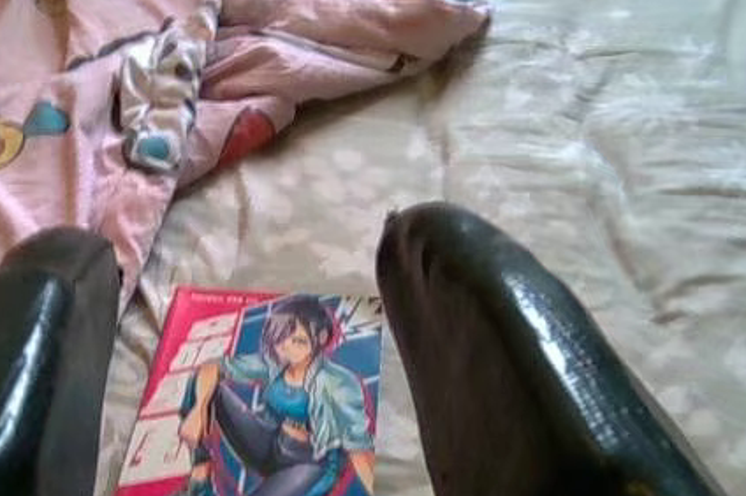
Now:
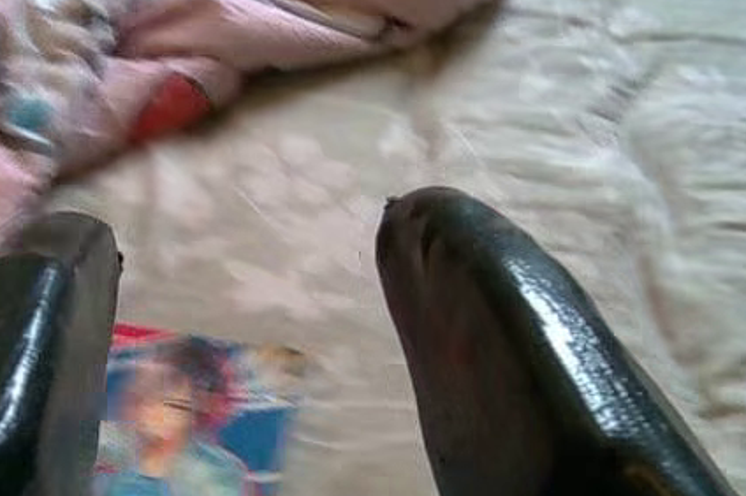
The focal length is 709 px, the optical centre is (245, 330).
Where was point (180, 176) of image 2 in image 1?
[263, 186]
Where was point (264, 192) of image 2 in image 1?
[328, 193]
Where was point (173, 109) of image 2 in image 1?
[250, 136]
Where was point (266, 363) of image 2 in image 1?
[356, 307]
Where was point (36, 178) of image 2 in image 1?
[166, 194]
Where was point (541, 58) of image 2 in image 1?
[518, 76]
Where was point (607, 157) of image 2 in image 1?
[576, 148]
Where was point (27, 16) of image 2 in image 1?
[132, 74]
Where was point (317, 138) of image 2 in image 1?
[359, 150]
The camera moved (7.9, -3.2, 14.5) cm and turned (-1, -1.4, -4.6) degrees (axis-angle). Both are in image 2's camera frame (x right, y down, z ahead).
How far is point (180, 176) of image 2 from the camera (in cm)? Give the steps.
Match in image 1: (263, 186)
Lens distortion: small
Without the rotation = (263, 186) rotated by (1, 1.4, 4.6) degrees = (292, 176)
Shift in x = 292 - 180 = 112 px
Pixels from centre = 292 - 245 = 47 px
Depth = (focal length * move right - pixels from centre * move ahead) / shift = (709 * 7.9 - 47 * 14.5) / 112 = (5601.1 - 681.5) / 112 = 4919.6 / 112 = 43.9 cm
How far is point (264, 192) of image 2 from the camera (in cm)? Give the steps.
Match in image 1: (328, 193)
Lens distortion: small
Without the rotation = (328, 193) rotated by (1, 1.4, 4.6) degrees = (357, 188)
Shift in x = 357 - 264 = 93 px
Pixels from centre = 357 - 245 = 112 px
Depth = (focal length * move right - pixels from centre * move ahead) / shift = (709 * 7.9 - 112 * 14.5) / 93 = (5601.1 - 1624) / 93 = 3977.1 / 93 = 42.8 cm
